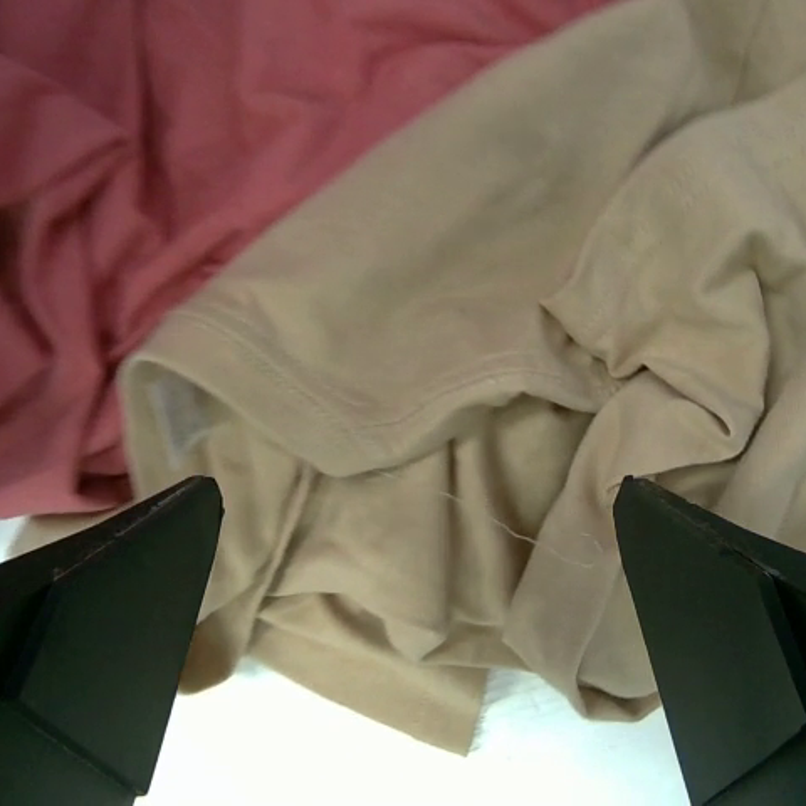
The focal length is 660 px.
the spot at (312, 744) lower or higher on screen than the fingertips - Lower
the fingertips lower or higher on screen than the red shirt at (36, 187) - Lower
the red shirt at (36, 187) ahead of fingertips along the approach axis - 123 millimetres
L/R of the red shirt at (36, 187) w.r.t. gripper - Left
